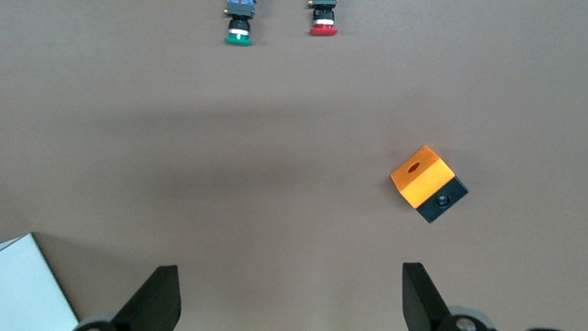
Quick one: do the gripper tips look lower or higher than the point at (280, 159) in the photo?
lower

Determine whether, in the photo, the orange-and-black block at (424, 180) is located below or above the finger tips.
above

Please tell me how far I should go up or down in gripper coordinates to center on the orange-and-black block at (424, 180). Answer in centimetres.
4.6cm down

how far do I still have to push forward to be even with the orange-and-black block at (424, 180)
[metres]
0.345m

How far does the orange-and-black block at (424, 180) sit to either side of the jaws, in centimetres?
16.0cm right

